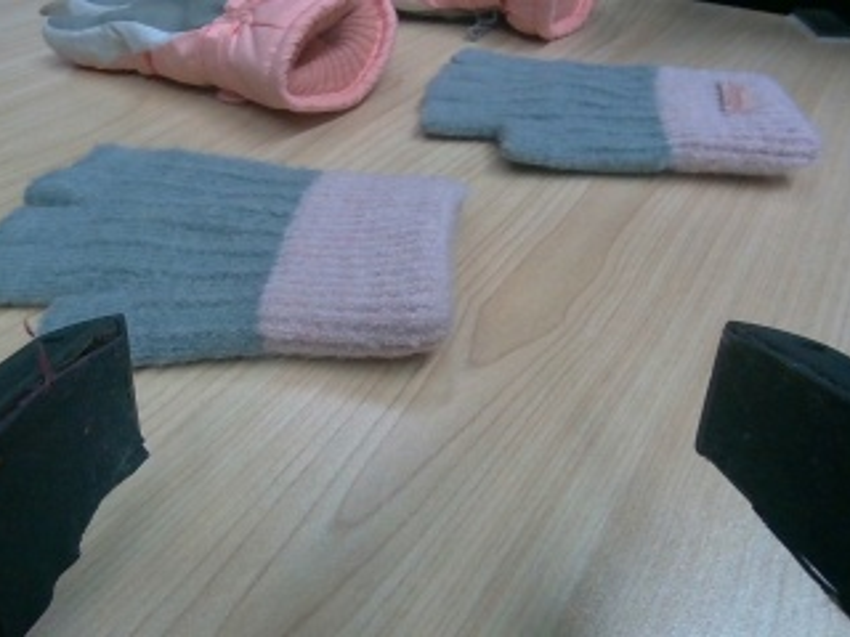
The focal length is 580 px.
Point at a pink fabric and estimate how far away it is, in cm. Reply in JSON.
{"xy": [357, 293], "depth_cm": 16.2}
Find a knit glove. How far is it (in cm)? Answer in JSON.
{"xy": [256, 258], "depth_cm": 17.9}
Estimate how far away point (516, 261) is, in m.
0.193
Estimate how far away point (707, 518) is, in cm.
12.8
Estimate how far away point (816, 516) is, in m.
0.069
